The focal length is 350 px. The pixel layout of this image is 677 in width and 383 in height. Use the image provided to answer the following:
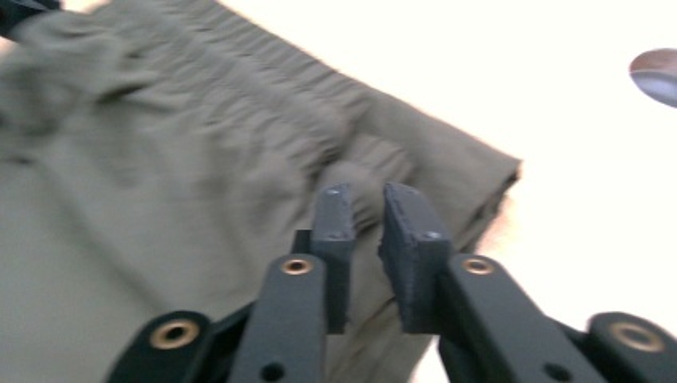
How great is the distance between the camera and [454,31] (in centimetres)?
23.2

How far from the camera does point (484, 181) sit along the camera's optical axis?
0.128 m

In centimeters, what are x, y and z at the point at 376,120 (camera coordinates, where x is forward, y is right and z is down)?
(15.5, 1.7, -3.2)

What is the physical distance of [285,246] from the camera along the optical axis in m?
0.128

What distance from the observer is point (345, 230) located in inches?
2.99

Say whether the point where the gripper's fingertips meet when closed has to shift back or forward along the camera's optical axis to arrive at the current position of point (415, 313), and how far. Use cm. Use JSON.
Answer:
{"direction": "back", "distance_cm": 3.9}

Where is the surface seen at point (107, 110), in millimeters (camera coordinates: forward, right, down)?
(177, -118, -41)

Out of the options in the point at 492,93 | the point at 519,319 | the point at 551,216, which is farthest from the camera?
the point at 492,93

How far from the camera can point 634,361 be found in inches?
1.90

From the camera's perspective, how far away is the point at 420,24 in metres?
0.240

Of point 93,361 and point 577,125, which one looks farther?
point 577,125

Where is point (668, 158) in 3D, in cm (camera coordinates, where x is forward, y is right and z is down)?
(16.4, 15.7, -1.5)

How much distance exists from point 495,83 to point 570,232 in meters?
0.096

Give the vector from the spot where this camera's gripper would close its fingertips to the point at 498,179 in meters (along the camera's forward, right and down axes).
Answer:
(0.016, 0.051, -0.011)

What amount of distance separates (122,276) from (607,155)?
23.3 cm

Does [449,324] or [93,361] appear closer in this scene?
[449,324]

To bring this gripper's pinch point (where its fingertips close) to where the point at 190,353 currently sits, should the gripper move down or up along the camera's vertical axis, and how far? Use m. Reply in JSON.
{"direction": "down", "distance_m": 0.018}

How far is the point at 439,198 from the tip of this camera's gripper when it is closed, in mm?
33

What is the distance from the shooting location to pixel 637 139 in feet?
0.563

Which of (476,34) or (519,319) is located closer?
(519,319)

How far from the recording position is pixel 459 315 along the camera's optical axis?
60mm

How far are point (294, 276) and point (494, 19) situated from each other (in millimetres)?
241

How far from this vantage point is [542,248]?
0.497ft

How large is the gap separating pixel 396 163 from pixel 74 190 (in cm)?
15.4

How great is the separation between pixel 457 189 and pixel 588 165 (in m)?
0.089

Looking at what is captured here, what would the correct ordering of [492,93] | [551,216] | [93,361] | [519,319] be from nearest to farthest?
[519,319] → [93,361] → [551,216] → [492,93]
